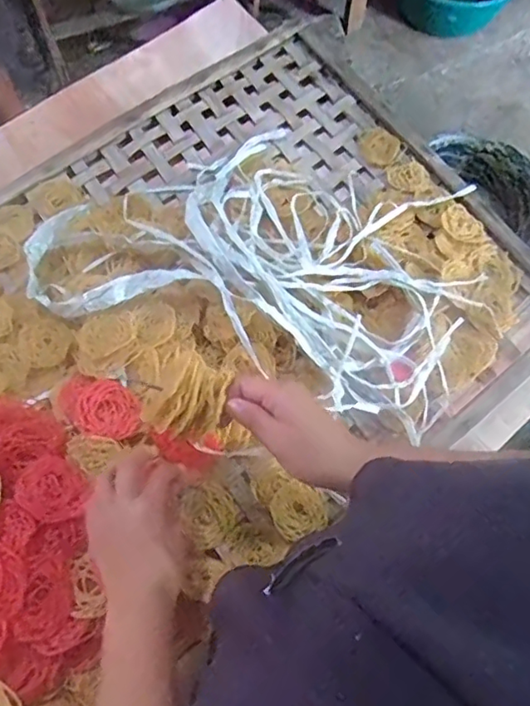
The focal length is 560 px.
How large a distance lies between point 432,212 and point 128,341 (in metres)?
0.421

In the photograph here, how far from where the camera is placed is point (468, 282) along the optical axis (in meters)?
0.681

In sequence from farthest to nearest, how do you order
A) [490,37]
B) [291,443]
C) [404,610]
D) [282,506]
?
[490,37]
[282,506]
[291,443]
[404,610]

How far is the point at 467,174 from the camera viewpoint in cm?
155.2

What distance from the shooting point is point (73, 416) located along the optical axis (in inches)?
22.99

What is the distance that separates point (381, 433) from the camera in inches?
25.14

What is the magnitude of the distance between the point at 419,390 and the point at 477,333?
115 mm

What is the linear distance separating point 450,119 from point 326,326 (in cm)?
136.3

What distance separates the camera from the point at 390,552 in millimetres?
263

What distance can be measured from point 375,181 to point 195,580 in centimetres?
54.5

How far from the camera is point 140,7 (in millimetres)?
1615

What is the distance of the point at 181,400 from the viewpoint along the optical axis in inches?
17.19

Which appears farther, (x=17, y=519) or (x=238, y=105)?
(x=238, y=105)

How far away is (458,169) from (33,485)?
141.2cm

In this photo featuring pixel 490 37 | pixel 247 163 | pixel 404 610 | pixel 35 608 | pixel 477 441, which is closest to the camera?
pixel 404 610

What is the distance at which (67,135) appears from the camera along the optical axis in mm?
761

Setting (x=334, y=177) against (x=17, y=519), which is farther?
(x=334, y=177)

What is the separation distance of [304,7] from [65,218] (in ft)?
4.671

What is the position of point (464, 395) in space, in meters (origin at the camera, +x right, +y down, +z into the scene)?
(0.235, 0.050, 0.659)

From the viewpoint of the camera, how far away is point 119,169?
74.6cm

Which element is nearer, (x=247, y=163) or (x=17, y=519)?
(x=17, y=519)

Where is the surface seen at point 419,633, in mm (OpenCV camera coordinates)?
(58, 105, 211)

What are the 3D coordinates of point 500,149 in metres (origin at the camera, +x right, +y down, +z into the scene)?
(0.610, -0.528, 1.453)
